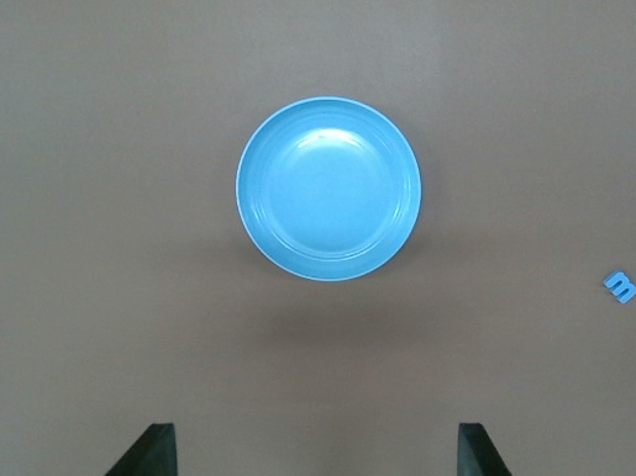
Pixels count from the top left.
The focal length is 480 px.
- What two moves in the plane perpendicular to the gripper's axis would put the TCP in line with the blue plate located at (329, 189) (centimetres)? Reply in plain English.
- It's 1.2 centimeters left and 10.1 centimeters up in the gripper's frame.
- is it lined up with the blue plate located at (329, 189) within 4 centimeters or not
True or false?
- false
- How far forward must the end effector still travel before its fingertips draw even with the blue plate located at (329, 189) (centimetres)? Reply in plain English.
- 37.7 centimeters from the fingertips.
